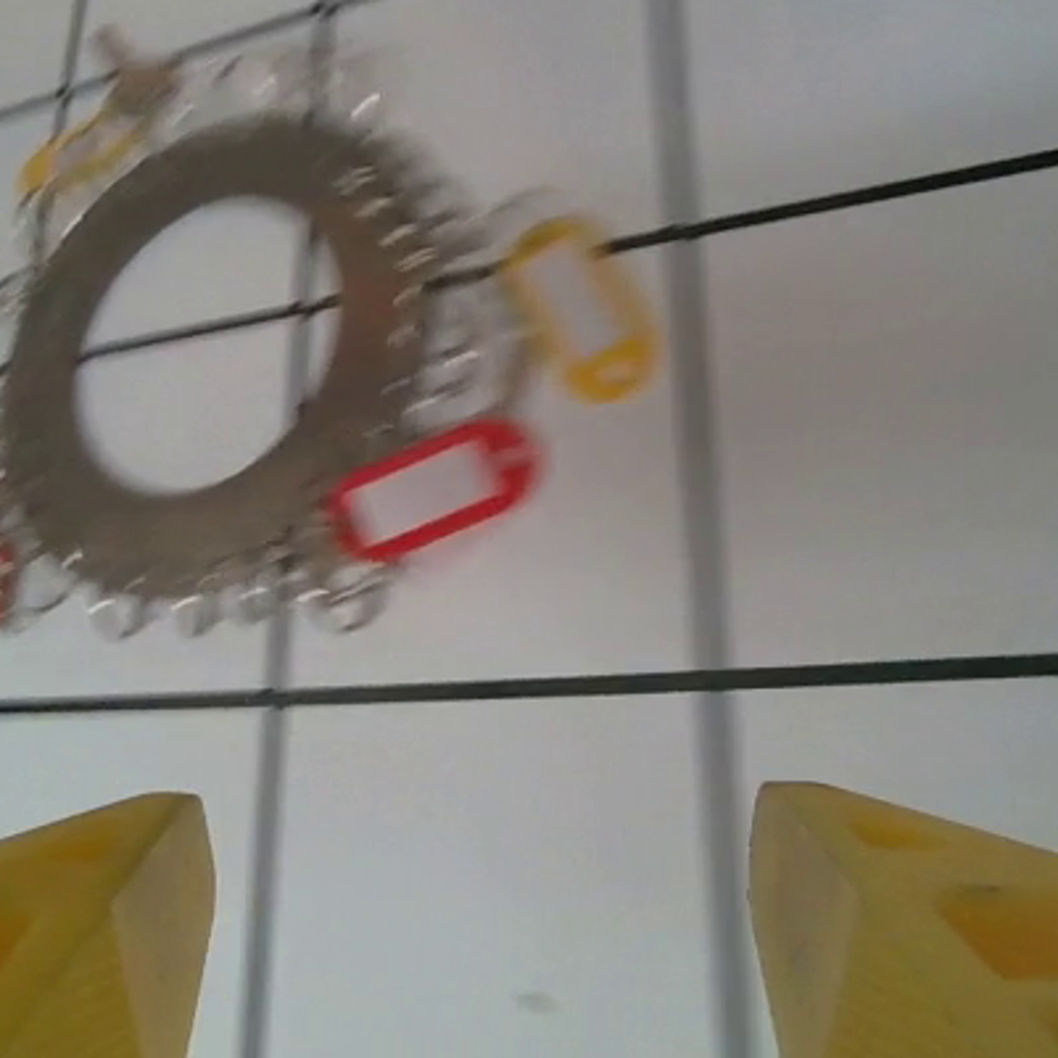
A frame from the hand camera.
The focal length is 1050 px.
Which word should not go in the gap of 'in real life, the yellow tag at column 581, row 302 is ___ than the metal plate at column 130, row 539', smaller or bigger?
[a] smaller [b] bigger
b
If a camera's view just spans the red key at column 460, row 478, would the metal plate at column 130, row 539 at that same distance fit inside it too?
[a] no [b] yes
a
If you pull the metal plate at column 130, row 539 toward the centre of the photo, on which side of it are you, right or left?
[a] left [b] right
b
